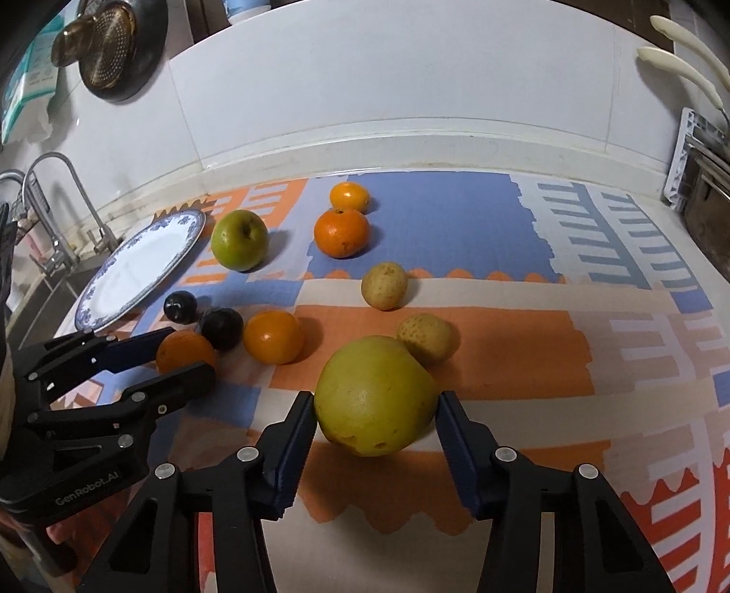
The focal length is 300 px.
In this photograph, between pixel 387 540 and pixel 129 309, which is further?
pixel 129 309

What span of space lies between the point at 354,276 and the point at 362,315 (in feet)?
0.121

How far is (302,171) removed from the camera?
1.196ft

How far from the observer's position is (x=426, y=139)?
31.2 cm

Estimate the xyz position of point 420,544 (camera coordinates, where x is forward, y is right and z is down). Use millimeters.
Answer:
(86, 22, 99)

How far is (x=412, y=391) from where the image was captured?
0.321ft

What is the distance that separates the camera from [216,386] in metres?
0.155

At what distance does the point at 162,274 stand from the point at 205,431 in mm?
180

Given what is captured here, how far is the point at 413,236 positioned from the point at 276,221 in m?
0.143

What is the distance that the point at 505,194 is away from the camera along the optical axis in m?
0.264

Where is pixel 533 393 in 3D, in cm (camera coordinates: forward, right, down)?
(12.5, 8.4, 4.7)

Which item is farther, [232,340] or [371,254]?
[371,254]

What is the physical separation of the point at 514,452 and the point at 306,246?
0.215 metres

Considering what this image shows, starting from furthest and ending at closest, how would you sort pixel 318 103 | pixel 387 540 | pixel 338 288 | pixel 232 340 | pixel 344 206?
pixel 318 103 → pixel 344 206 → pixel 338 288 → pixel 232 340 → pixel 387 540

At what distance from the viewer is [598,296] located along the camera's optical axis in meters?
0.160

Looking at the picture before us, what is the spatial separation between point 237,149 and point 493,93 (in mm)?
346

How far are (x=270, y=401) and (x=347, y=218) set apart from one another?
132mm

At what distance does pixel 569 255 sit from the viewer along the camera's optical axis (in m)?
0.192

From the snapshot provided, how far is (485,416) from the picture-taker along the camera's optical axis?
12.2 centimetres

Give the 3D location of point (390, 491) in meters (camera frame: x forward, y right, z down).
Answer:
(0.105, 0.010, 0.082)

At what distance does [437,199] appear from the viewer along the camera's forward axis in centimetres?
26.7

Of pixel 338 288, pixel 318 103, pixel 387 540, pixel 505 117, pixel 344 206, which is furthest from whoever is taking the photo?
pixel 318 103
